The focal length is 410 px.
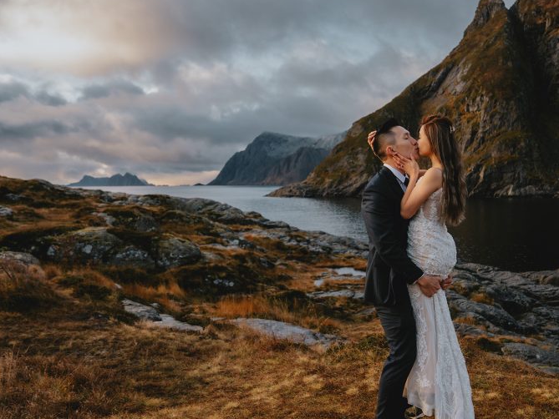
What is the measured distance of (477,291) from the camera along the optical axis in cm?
2356

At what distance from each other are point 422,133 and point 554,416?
17.4 ft

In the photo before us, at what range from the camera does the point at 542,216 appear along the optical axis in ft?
237

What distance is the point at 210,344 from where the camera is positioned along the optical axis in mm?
12060

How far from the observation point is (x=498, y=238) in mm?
53417

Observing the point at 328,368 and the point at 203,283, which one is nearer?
the point at 328,368

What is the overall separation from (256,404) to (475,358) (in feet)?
18.4

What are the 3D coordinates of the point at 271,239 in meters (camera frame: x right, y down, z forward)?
(-0.69, 3.25, 45.52)

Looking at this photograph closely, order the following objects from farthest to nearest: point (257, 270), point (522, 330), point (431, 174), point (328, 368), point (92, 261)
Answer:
point (257, 270) → point (92, 261) → point (522, 330) → point (328, 368) → point (431, 174)

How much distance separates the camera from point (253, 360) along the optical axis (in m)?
10.7

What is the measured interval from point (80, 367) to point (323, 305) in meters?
12.8

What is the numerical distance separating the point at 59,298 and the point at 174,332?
4206mm

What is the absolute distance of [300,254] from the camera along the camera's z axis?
4030cm

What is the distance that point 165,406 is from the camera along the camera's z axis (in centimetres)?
823

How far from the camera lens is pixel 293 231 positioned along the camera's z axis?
57578 millimetres

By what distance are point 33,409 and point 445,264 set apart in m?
7.06

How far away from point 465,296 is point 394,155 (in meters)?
20.3

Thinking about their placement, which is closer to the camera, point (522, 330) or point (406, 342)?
point (406, 342)

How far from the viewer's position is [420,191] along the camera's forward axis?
488cm

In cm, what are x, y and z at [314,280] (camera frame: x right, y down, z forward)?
(252, 493, 2875)

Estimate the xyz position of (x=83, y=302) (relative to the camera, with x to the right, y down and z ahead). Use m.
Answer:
(-6.42, 3.07, 14.44)

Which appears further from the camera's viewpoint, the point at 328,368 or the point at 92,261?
the point at 92,261

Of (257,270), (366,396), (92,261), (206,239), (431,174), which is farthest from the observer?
(206,239)
